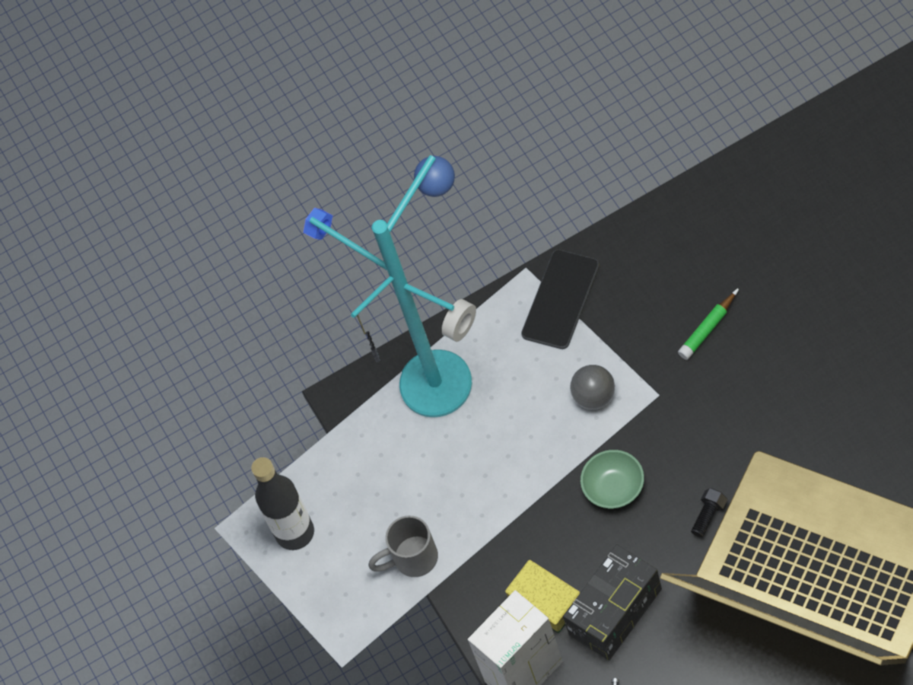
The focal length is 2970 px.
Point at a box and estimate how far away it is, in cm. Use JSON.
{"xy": [612, 602], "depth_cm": 417.0}
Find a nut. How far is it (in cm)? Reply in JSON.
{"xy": [313, 228], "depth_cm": 417.3}
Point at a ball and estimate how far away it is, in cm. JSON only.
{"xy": [436, 177], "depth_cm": 406.5}
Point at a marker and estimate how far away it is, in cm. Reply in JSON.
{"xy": [706, 327], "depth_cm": 440.6}
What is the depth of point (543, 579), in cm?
424.1
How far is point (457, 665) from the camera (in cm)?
493.1
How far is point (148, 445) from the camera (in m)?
5.205
